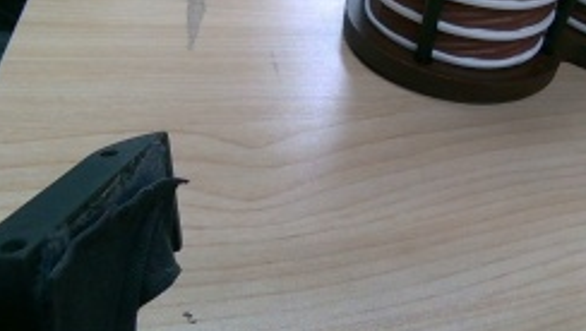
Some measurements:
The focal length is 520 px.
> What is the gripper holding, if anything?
The gripper does not appear to be holding any object.
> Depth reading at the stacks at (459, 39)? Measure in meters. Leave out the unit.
0.205
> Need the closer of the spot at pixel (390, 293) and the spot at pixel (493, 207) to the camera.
spot at pixel (390, 293)
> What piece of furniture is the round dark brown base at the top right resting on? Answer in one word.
Table
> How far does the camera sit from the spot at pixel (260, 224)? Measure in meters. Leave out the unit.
0.165
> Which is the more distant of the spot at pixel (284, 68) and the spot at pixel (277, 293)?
spot at pixel (284, 68)
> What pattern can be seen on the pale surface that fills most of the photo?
It has a wavy wood grain pattern.
